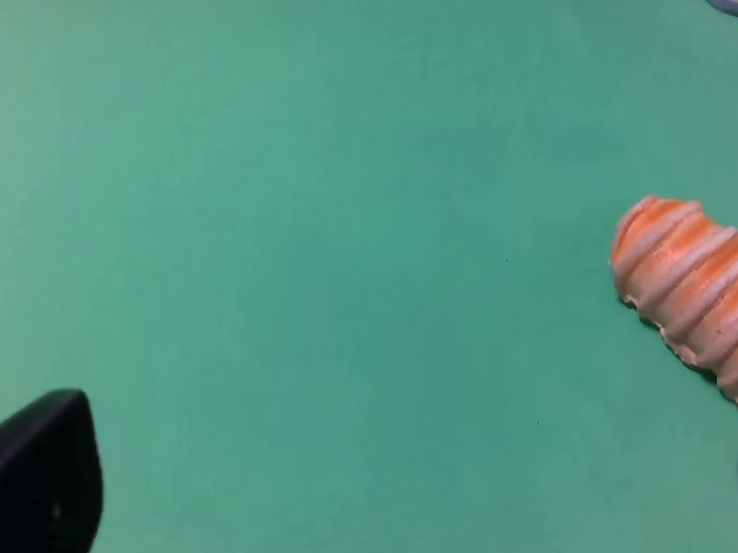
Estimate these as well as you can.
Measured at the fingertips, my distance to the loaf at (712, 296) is 272 millimeters.
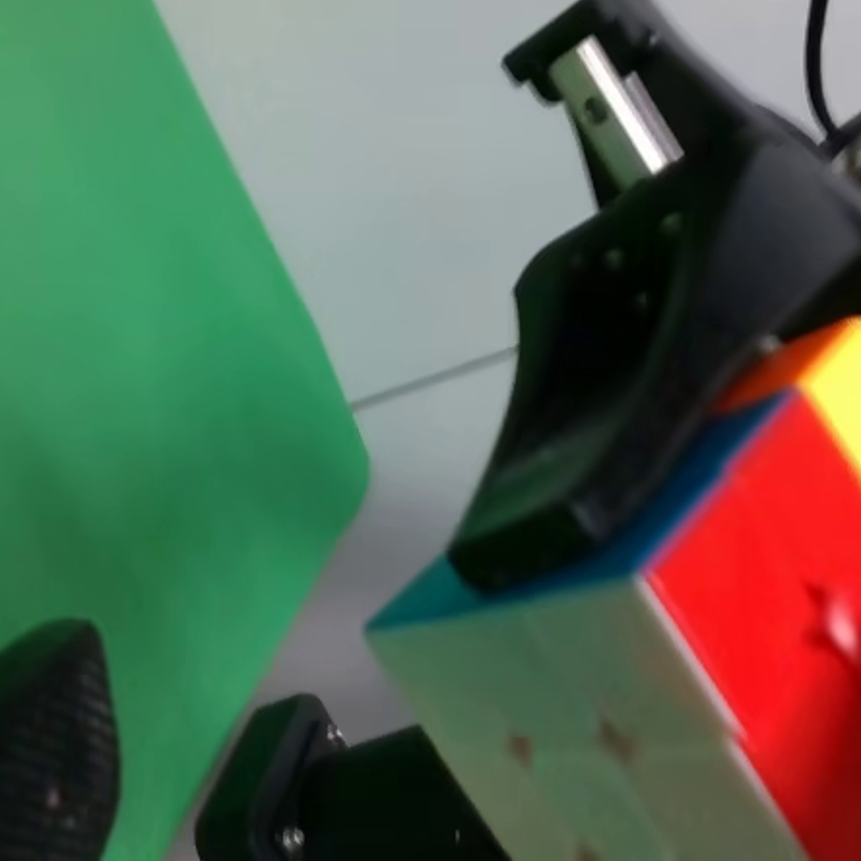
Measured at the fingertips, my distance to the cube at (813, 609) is 31 millimeters.
